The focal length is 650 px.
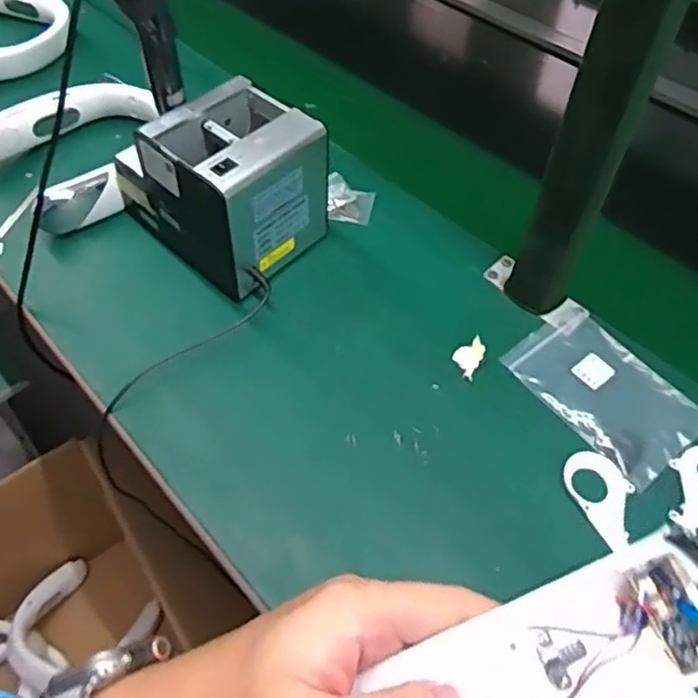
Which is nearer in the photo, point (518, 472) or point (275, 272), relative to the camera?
point (518, 472)

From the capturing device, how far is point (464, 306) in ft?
2.119

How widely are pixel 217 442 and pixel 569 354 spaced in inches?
12.70

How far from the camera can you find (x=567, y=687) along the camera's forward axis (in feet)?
0.820

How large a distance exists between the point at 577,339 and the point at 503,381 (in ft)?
0.293

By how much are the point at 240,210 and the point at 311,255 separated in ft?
0.452

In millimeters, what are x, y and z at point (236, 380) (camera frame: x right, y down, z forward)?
(-98, 20, 582)

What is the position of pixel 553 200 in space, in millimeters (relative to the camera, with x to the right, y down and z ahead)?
(168, -126, 525)

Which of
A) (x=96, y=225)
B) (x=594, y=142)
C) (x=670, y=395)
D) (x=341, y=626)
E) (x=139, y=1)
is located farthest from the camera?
(x=96, y=225)

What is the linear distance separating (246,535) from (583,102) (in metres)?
0.403

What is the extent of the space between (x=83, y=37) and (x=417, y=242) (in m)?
0.736

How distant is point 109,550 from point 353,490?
86.1cm

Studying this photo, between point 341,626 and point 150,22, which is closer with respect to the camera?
point 341,626

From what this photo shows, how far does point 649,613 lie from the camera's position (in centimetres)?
27.2

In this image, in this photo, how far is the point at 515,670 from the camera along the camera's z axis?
0.255 meters

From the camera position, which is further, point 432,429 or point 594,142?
point 432,429

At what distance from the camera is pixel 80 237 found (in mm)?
691

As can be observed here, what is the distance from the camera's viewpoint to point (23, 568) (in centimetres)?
111.8

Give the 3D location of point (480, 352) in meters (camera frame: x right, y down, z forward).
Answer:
(0.119, -0.004, 0.606)

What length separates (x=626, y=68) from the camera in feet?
1.351

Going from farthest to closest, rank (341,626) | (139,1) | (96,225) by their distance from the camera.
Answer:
(96,225)
(139,1)
(341,626)

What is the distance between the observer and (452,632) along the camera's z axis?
266 mm

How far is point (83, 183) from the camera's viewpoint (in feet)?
2.169
